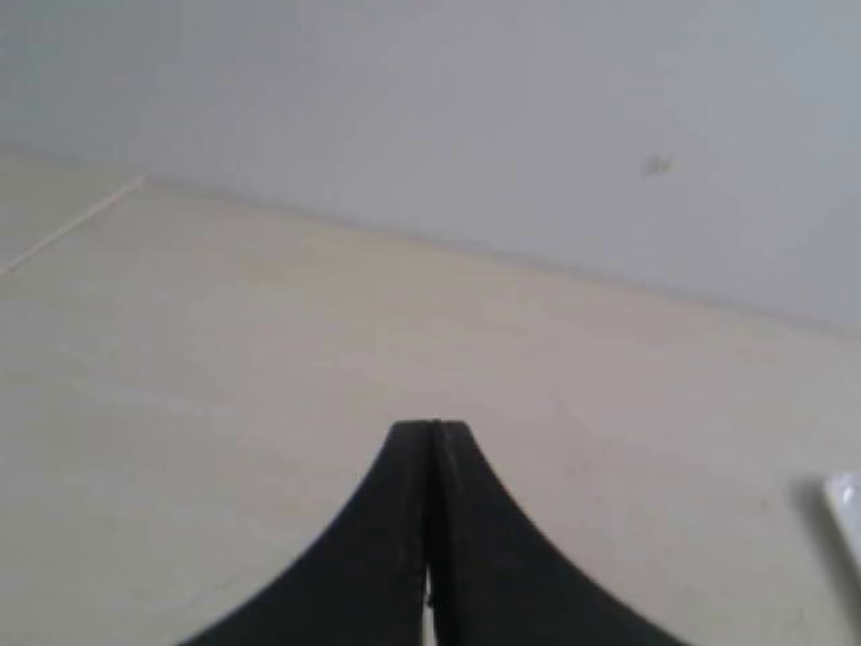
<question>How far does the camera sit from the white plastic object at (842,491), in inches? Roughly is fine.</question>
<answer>18 inches</answer>
